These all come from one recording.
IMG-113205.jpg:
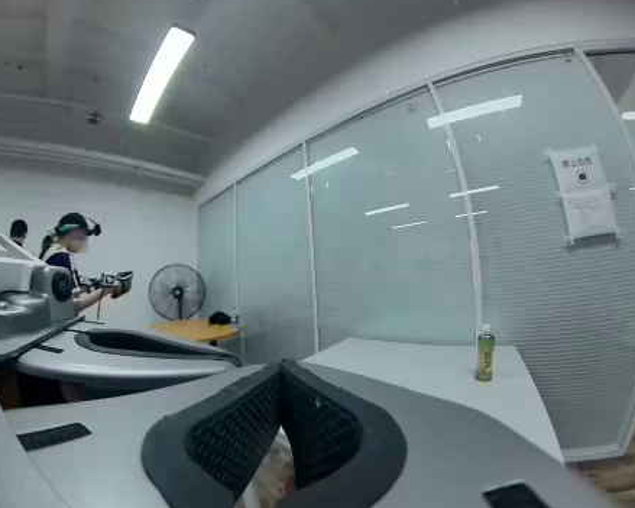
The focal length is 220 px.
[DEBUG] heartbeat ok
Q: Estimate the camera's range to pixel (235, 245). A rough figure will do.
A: approx. 2.3m
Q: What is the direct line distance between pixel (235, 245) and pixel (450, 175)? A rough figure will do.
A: approx. 2.1m
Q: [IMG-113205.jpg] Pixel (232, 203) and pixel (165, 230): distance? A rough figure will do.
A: approx. 1.2m
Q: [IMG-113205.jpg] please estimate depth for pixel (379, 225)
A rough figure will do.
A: approx. 1.4m
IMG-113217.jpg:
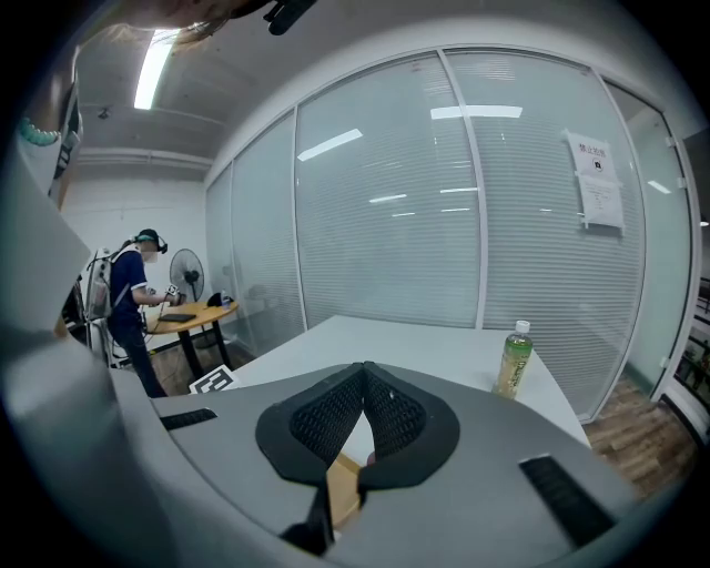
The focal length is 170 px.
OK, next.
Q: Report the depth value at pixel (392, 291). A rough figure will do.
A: approx. 0.8m
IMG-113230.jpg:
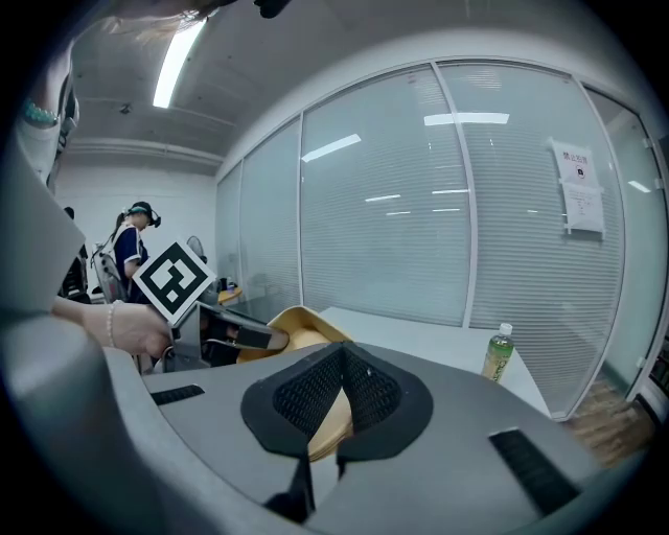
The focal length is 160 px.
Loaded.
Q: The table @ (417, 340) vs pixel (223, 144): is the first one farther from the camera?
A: no
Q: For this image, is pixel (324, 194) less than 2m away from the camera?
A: yes
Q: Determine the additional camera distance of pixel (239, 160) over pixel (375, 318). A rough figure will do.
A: approx. 0.8m
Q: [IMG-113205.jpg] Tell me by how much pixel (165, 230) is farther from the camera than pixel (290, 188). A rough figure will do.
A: approx. 0.7m
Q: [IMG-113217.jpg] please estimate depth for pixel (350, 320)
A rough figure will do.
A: approx. 0.9m
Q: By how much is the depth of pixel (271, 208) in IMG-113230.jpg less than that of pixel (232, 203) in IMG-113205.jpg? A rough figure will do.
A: 1.1m
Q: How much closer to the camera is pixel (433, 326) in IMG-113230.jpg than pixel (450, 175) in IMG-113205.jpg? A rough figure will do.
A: 0.5m
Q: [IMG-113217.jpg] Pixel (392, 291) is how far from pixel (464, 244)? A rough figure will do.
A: approx. 0.4m
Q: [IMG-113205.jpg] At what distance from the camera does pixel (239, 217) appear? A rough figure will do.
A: approx. 2.3m
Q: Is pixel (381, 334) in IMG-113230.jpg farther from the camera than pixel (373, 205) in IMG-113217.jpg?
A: no
